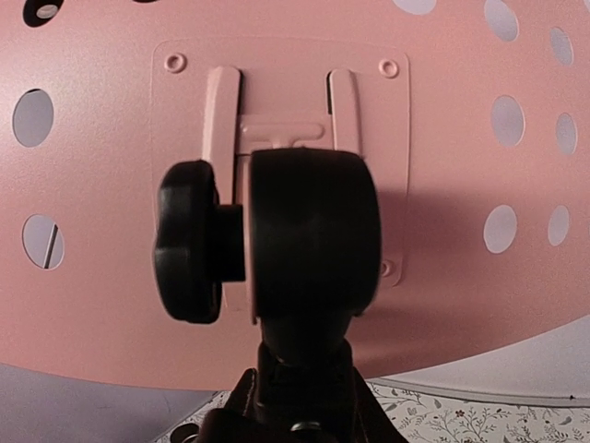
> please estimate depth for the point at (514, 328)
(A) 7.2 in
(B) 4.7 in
B
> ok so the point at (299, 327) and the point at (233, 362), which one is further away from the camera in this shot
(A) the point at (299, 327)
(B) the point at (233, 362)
B
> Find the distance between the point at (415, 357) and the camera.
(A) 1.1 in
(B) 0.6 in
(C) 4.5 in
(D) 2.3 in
C
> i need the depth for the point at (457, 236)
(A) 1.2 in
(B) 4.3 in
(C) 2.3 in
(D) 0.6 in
B
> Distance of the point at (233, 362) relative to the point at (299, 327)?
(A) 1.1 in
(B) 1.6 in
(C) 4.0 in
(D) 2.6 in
D
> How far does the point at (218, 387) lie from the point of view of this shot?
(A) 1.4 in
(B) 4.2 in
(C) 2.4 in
B
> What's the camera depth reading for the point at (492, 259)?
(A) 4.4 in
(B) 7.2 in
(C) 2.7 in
A
